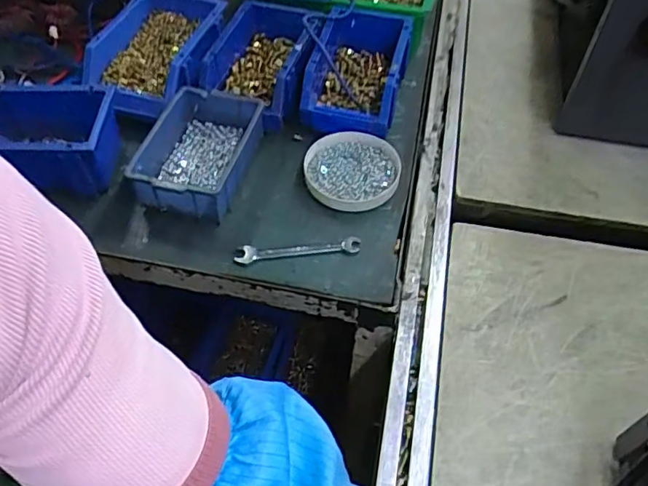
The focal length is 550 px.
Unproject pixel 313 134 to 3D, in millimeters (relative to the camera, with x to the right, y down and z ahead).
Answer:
(-12, -124, 637)

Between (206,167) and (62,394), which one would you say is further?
(206,167)

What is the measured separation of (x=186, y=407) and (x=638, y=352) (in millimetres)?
431

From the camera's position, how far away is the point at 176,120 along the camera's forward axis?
24.63 inches

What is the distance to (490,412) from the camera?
47.2 centimetres

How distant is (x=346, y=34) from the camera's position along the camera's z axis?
0.742 meters

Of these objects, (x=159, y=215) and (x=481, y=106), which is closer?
(x=159, y=215)

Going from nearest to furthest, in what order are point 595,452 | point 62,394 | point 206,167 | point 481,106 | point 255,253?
point 62,394, point 595,452, point 255,253, point 206,167, point 481,106

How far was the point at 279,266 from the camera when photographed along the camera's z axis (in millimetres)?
541

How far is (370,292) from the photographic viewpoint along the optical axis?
0.519m

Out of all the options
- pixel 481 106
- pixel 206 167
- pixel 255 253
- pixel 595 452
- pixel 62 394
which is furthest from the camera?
pixel 481 106

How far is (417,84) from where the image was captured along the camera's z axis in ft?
2.418

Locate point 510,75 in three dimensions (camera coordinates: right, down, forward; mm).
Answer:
(259, -234, 773)

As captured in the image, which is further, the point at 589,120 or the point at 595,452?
the point at 589,120

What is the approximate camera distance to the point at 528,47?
84.7 cm

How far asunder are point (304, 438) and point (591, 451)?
11.45 inches

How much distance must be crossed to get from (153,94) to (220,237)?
0.182m

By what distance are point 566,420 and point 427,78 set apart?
475 mm

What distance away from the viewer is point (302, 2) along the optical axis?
26.08 inches

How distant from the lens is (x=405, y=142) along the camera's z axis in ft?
2.182

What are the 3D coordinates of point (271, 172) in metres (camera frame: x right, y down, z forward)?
(-0.058, -0.077, 0.605)

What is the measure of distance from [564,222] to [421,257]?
0.537 ft

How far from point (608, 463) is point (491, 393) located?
103 mm
